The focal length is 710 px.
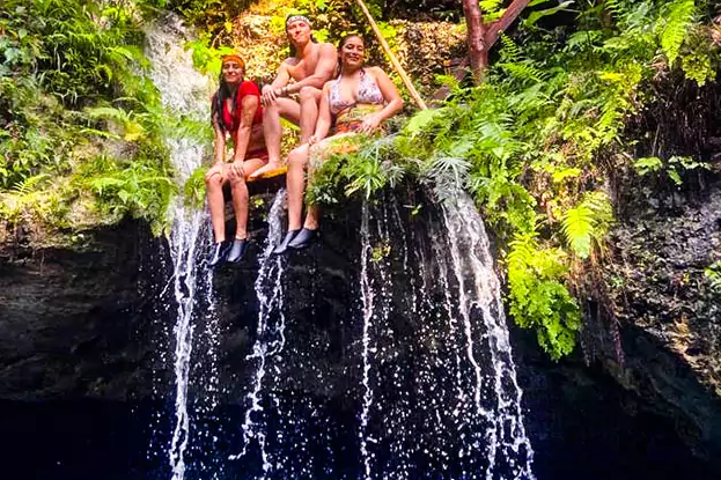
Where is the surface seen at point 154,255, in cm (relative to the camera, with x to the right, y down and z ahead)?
(-195, 14, 663)

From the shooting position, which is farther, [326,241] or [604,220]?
[326,241]

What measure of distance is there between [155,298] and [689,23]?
518 cm

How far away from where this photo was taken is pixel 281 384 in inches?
295

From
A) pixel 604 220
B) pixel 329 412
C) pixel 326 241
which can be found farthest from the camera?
pixel 329 412

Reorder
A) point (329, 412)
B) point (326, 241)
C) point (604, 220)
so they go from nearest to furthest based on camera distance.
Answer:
point (604, 220), point (326, 241), point (329, 412)

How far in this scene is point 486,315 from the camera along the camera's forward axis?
5.69 metres

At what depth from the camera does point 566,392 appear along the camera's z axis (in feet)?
22.2

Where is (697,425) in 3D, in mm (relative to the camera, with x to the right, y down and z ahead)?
(2444, 1347, 5189)

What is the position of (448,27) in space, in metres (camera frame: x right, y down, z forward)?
(1.06, -2.58, 8.71)

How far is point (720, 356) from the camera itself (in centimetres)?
473

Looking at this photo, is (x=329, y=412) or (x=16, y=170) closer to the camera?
(x=16, y=170)

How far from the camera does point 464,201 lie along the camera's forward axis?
5585 millimetres

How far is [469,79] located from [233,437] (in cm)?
465

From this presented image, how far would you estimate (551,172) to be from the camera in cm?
540

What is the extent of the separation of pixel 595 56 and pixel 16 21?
5.64 meters

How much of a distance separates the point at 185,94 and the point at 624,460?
243 inches

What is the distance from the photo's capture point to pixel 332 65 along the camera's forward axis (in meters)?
6.68

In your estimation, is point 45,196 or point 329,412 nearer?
point 45,196

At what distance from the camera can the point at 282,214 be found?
619cm

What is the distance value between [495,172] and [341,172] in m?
1.22

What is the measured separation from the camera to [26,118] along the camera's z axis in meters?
6.51

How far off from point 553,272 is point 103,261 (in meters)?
3.86
